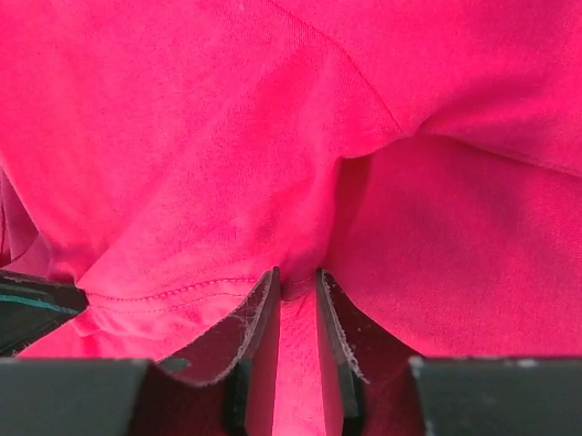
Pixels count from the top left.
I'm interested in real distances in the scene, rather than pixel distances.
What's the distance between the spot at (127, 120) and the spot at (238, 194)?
2.1 inches
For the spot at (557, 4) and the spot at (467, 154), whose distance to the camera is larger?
the spot at (467, 154)
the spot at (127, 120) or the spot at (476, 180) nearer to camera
the spot at (476, 180)
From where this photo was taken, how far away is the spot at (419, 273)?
5.4 inches
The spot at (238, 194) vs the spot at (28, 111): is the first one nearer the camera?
yes
